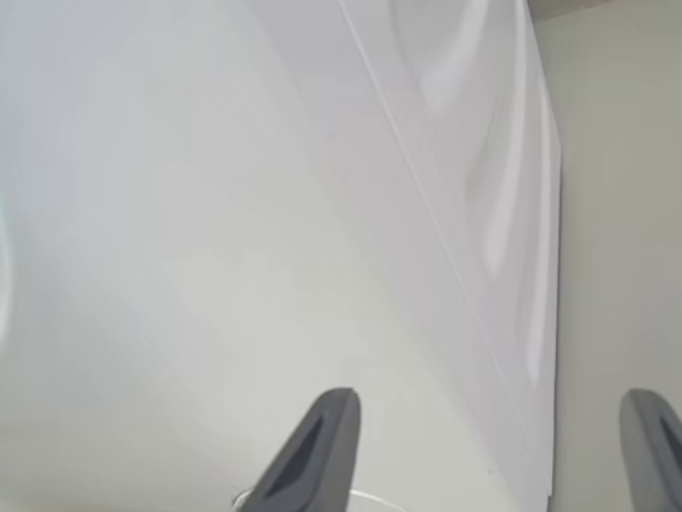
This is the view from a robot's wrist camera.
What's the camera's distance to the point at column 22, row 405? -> 31.9 centimeters.
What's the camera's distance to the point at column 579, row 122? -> 66.1 centimeters.
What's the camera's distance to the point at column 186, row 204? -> 20.7 centimeters.
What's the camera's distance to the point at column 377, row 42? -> 23.1 centimeters.
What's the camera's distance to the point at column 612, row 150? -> 60.8 centimeters.
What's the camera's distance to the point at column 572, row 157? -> 63.0 centimeters.
